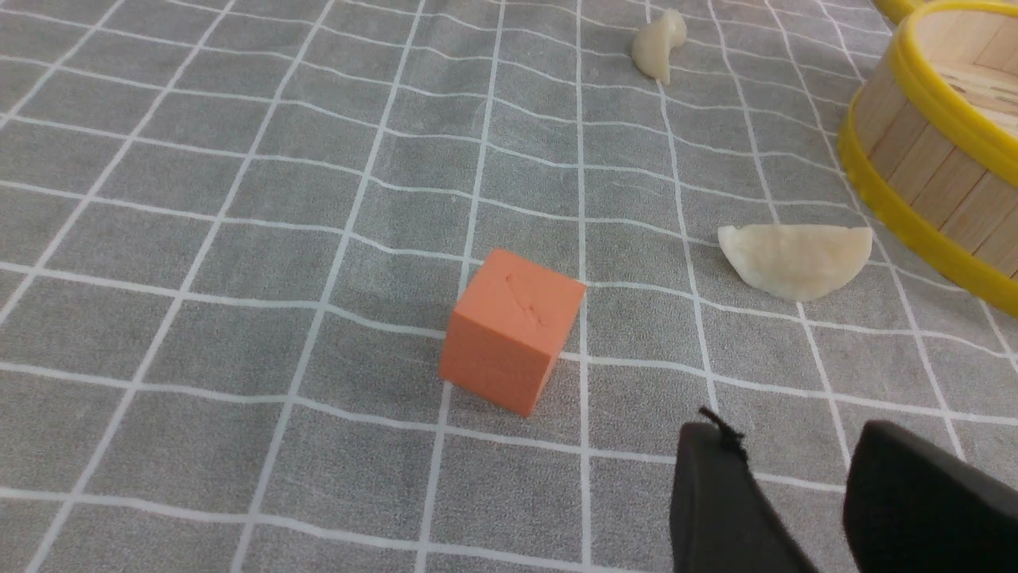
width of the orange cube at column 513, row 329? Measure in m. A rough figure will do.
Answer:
About 0.04m
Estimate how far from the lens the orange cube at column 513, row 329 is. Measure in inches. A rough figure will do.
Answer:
About 9in
